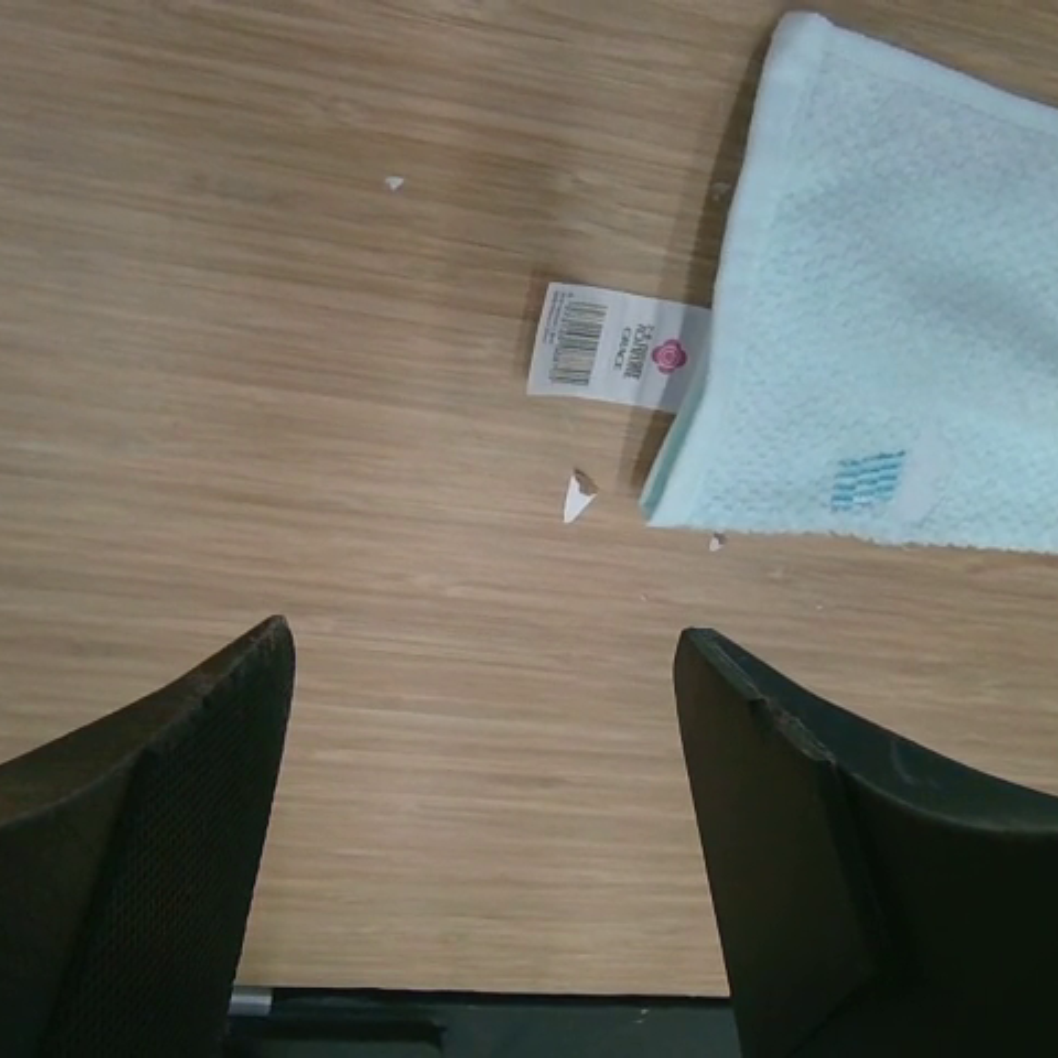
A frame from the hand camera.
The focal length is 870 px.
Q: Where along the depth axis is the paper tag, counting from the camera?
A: 233 millimetres.
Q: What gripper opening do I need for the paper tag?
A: 29 millimetres.
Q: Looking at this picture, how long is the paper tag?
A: 47 millimetres.
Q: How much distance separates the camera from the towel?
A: 235 millimetres.
